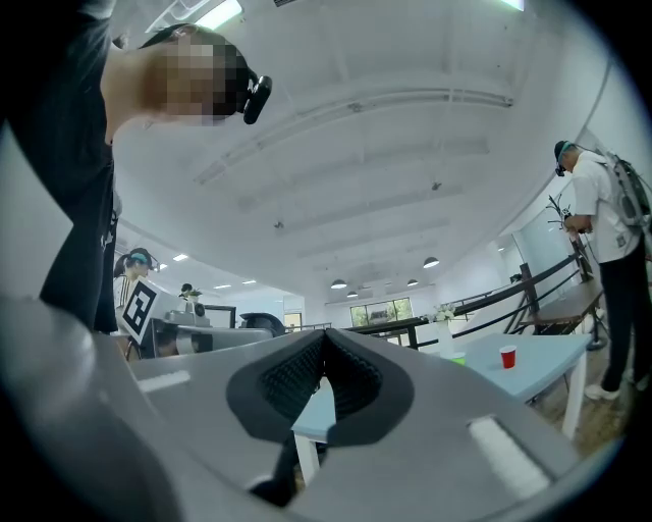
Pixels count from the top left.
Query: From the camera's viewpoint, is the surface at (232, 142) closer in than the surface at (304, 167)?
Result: yes
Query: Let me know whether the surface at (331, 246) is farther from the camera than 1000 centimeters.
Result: no
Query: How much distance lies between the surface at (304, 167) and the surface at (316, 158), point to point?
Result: 29 centimeters
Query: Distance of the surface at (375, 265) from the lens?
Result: 679 centimeters
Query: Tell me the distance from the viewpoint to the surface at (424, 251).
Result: 589 centimeters
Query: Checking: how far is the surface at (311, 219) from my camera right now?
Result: 403 centimeters
